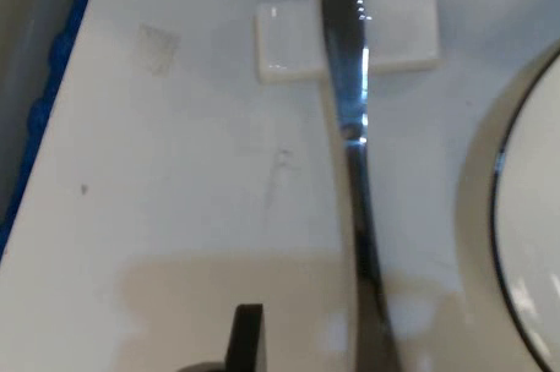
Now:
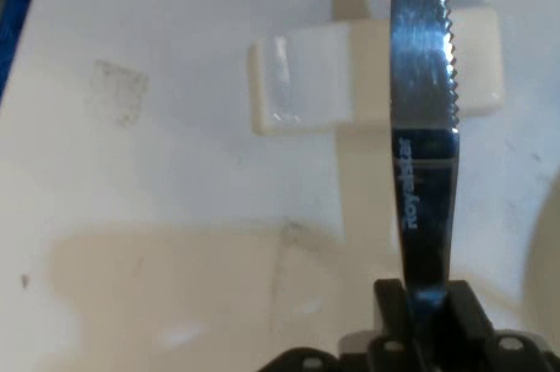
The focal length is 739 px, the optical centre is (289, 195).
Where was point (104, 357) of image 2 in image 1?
[139, 249]
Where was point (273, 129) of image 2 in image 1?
[269, 76]
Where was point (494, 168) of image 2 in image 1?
[437, 110]
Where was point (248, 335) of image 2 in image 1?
[246, 235]
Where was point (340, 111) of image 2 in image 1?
[318, 63]
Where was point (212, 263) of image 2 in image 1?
[221, 180]
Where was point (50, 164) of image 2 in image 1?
[104, 103]
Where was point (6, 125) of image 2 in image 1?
[73, 74]
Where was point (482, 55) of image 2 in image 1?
[425, 22]
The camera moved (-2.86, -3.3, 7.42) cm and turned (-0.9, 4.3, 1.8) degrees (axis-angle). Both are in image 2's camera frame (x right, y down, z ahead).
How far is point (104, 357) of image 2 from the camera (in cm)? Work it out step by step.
In image 1: (139, 249)
Lens distortion: small
With the camera's turn undone = (139, 249) rotated by (0.9, -4.3, -1.8) degrees = (82, 244)
Shift in y = 244 - 357 = -113 px
Pixels from centre = 244 - 195 = 49 px
Depth = (focal length * move down - pixels from centre * move ahead) / shift = (739 * (-3.3) - 49 * 7.42) / (-113) = (-2438.7 - 363.58) / (-113) = -2802.28 / (-113) = 24.8 cm
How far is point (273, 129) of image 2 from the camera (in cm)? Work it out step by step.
In image 1: (269, 76)
Lens distortion: small
With the camera's turn undone = (269, 76) rotated by (0.9, -4.3, -1.8) degrees = (209, 65)
Shift in x = 209 - 273 = -64 px
Pixels from centre = 209 - 289 = -80 px
Depth = (focal length * move right - pixels from centre * move ahead) / shift = (739 * (-2.86) - (-80) * 7.42) / (-64) = (-2113.54 - (-593.6)) / (-64) = -1519.94 / (-64) = 23.7 cm
